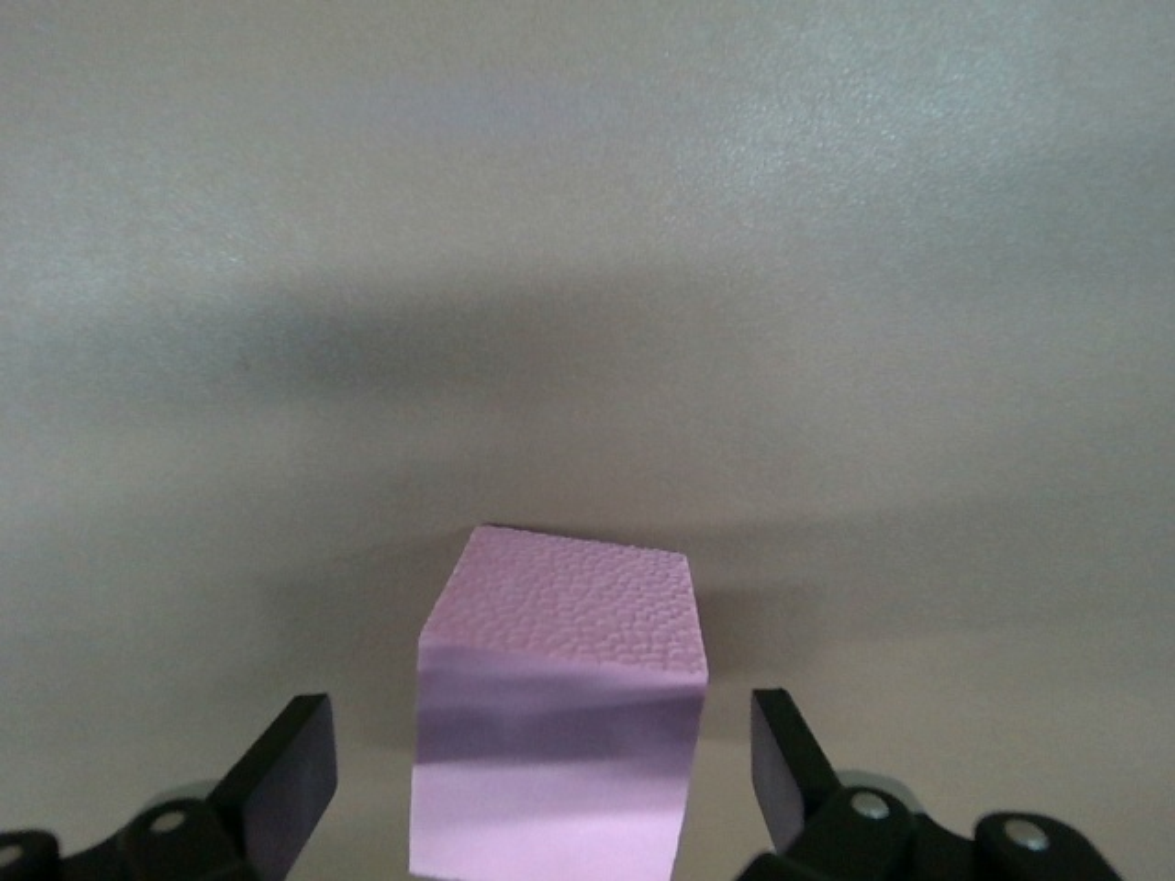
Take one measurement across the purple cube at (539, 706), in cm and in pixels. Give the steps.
Real span ~ 5.5 cm
Endpoints: (416, 701), (699, 714)
Span in pixels = sqrt((699 - 416)**2 + (714 - 701)**2) = 283 px
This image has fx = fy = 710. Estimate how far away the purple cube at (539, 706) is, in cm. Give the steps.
Depth = focal length * real span / span in pixels = 710 * 5.5 / 283 = 13.8 cm
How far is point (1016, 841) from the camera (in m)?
0.094
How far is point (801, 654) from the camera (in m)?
0.202
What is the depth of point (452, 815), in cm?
14.6
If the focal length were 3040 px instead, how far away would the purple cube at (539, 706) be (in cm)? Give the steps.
Depth = focal length * real span / span in pixels = 3040 * 5.5 / 283 = 59.1 cm
